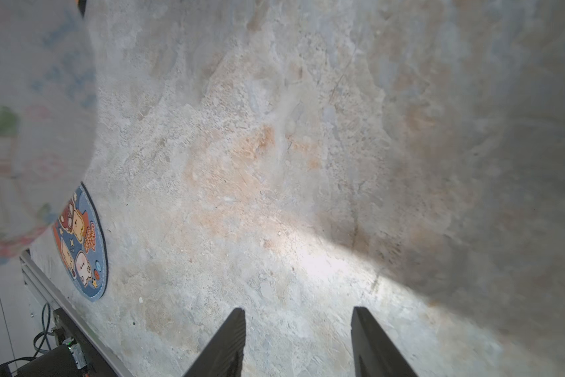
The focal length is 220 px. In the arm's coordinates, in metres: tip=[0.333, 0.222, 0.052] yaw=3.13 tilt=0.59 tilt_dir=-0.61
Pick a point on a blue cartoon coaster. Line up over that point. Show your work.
Blue cartoon coaster: at (79, 236)
Where the gripper would land: (332, 275)
Error right in the image ≈ -0.370 m
Error up in the image ≈ -0.045 m, ignoring height (the point only appears above the landing spot because of the viewpoint)
Image right, in the arm's axes = (cos(yaw), sin(yaw)) = (cos(3.13), sin(3.13)) = (-1.000, 0.012)
Image up, in the arm's axes = (-sin(yaw), cos(yaw)) = (-0.012, -1.000)
Move = error right × image right + error up × image up = -0.370 × (-1.000, 0.012) + (-0.045) × (-0.012, -1.000) = (0.371, 0.041) m
New position = tip + move = (0.333, 0.222) + (0.371, 0.041) = (0.704, 0.263) m
Distance to move = √(0.371² + 0.041²) = 0.373 m
Lined up before the move (within 0.02 m)? 0.373 ≥ 0.02, so no
